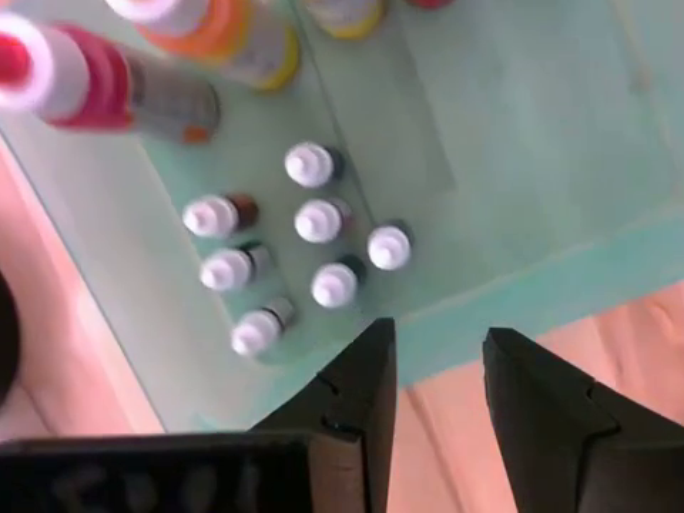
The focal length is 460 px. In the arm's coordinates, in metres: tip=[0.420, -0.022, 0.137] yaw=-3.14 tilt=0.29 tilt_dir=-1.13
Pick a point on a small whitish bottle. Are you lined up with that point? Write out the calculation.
Small whitish bottle: pixel (339, 277)
Where the gripper would land: (455, 277)
Offset right in the image ≈ -0.050 m
Offset up in the image ≈ 0.004 m
Image right, in the arm's axes = (cos(yaw), sin(yaw)) = (cos(-3.14), sin(-3.14)) = (-1.000, -0.002)
Image up, in the arm's axes = (-sin(yaw), cos(yaw)) = (0.002, -1.000)
Move = offset right * image right + offset up * image up = -0.050 * (-1.000, -0.002) + 0.004 * (0.002, -1.000) = (0.050, -0.004) m
Target = tip + move = (0.420, -0.022) + (0.050, -0.004) = (0.470, -0.026) m
Distance to move = sqrt(0.050^2 + (-0.004)^2) = 0.050 m
Lined up (within 0.02 m)? 0.050 >= 0.02, so no
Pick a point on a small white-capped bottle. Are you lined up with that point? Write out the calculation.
Small white-capped bottle: pixel (324, 214)
Where the gripper would land: (455, 277)
Offset right in the image ≈ -0.054 m
Offset up in the image ≈ 0.031 m
Image right, in the arm's axes = (cos(yaw), sin(yaw)) = (cos(-3.14), sin(-3.14)) = (-1.000, -0.002)
Image up, in the arm's axes = (-sin(yaw), cos(yaw)) = (0.002, -1.000)
Move = offset right * image right + offset up * image up = -0.054 * (-1.000, -0.002) + 0.031 * (0.002, -1.000) = (0.054, -0.031) m
Target = tip + move = (0.420, -0.022) + (0.054, -0.031) = (0.474, -0.053) m
Distance to move = sqrt(0.054^2 + (-0.031)^2) = 0.062 m
Lined up (within 0.02 m)? 0.062 >= 0.02, so no
